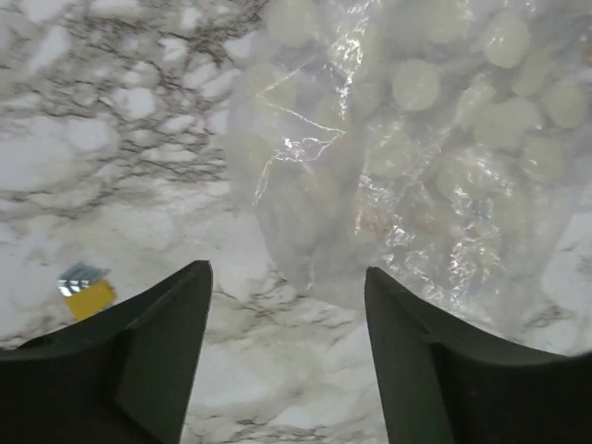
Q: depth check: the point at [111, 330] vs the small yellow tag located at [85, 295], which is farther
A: The small yellow tag located at [85, 295].
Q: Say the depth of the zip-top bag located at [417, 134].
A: Roughly 272 mm.
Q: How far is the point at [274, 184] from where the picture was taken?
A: Roughly 281 mm.
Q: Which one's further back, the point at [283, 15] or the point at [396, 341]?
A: The point at [283, 15].
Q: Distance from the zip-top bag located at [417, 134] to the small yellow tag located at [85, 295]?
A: Roughly 272 mm.
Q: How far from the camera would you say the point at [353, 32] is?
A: Roughly 266 mm.
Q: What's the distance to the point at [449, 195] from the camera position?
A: Roughly 276 mm.
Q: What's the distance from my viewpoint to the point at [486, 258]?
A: Roughly 280 mm.
